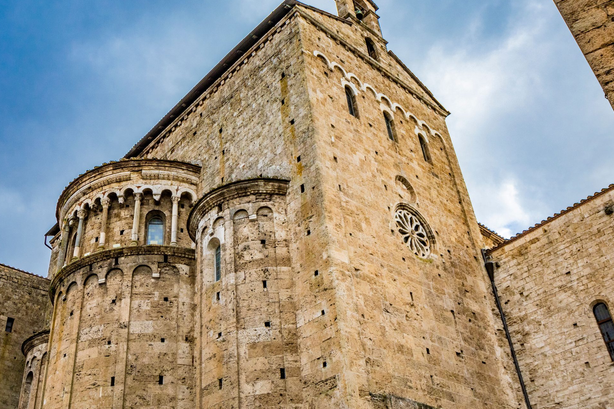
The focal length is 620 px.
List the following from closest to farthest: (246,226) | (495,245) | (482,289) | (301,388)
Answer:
1. (301,388)
2. (246,226)
3. (482,289)
4. (495,245)

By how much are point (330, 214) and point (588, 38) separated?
429 inches

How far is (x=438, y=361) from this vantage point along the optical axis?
16903mm

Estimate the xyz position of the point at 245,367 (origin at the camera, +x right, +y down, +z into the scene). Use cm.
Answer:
(-154, 405, 1521)

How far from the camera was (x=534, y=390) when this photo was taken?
735 inches

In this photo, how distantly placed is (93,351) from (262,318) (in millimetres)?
5354

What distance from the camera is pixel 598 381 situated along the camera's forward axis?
17.0 meters

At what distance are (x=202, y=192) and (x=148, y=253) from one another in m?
3.28

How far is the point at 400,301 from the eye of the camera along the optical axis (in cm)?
1698

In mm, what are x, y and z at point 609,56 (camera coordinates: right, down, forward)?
(2751, -1350, 5754)

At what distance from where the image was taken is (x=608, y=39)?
19.1 ft

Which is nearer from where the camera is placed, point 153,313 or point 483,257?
point 153,313

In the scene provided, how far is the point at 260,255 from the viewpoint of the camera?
55.2ft

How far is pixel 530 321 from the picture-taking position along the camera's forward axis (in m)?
19.5

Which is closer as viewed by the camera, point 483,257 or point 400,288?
point 400,288

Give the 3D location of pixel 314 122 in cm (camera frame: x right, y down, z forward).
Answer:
(22, -242, 1823)

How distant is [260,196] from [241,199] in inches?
21.7

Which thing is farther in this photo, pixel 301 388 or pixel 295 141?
pixel 295 141

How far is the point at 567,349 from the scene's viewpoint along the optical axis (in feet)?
59.3

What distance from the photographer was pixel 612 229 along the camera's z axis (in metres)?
18.0

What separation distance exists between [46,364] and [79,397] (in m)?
4.44

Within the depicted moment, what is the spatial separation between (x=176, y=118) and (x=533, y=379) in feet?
54.4

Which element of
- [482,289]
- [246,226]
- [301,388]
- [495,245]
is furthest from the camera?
[495,245]
